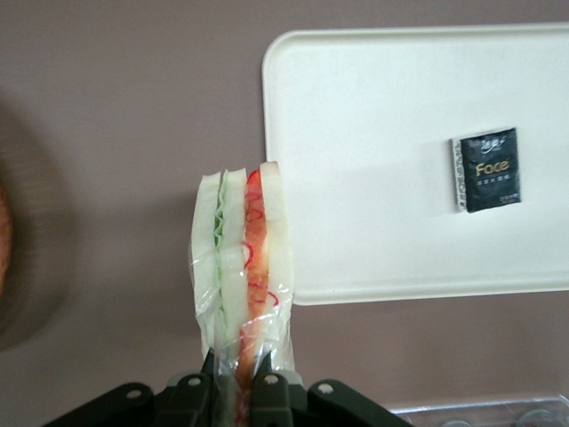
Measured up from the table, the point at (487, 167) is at 35 mm.
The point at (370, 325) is 0 mm above the table.
